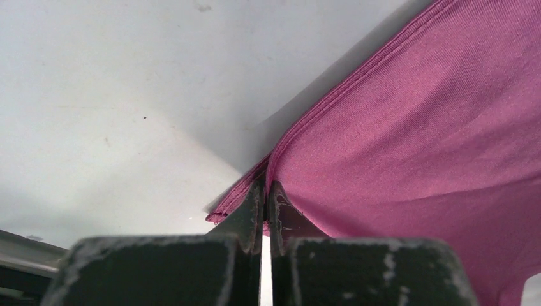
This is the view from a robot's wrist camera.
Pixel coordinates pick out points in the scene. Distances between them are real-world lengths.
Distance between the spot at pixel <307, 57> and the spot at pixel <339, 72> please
16 mm

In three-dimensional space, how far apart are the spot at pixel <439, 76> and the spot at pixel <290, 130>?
71 mm

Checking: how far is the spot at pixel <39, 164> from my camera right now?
116 mm

